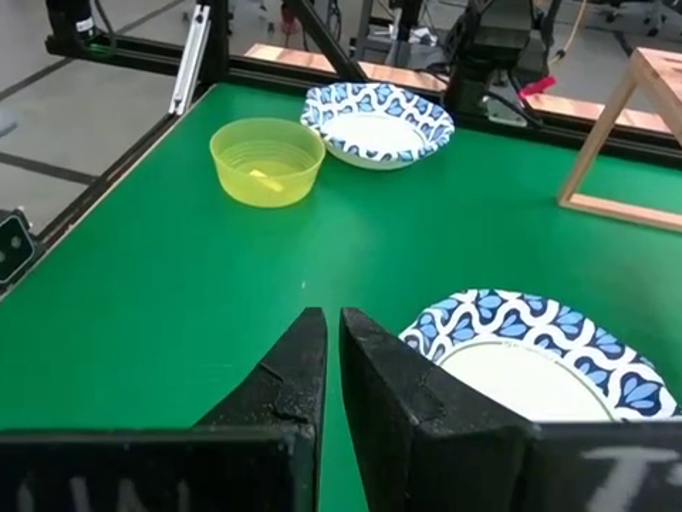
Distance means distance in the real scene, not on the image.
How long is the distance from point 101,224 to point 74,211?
0.04m

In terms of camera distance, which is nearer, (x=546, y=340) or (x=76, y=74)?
(x=546, y=340)

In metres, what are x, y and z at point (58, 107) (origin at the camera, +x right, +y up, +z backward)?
(-1.599, 0.844, -2.467)

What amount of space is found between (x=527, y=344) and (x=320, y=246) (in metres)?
0.20

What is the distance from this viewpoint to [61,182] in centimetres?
196.1

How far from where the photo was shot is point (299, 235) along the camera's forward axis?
452mm

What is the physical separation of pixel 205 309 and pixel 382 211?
222 millimetres

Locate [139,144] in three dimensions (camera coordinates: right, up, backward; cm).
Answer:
(-24.6, 13.7, -54.4)

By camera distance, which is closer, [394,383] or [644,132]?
[394,383]

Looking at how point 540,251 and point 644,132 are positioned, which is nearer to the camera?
point 540,251

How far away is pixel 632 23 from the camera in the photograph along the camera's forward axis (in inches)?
167.90

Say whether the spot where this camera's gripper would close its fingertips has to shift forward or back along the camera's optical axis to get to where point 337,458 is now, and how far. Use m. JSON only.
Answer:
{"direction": "forward", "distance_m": 0.184}

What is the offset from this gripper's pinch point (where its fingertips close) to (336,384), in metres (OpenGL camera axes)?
(-0.005, -0.074, -0.223)

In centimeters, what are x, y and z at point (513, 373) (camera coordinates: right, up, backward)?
(12.5, -8.6, -34.9)

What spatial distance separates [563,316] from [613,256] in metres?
0.18

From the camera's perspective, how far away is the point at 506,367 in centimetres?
35.3

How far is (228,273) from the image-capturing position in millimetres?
401

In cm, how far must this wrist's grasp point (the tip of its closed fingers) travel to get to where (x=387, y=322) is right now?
28.2

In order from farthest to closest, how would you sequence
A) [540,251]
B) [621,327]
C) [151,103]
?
[151,103] > [540,251] > [621,327]

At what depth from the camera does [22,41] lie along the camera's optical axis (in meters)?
3.08

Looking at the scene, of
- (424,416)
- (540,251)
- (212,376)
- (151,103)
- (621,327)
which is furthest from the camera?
(151,103)

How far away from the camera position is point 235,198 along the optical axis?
48.1cm

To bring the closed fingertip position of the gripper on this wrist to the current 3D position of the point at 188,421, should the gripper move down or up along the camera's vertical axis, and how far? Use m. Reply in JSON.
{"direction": "down", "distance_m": 0.091}

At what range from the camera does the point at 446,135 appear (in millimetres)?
554

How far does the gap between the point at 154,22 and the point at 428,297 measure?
3650mm

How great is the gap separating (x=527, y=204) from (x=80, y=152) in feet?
7.33

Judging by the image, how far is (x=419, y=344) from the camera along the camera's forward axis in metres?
0.33
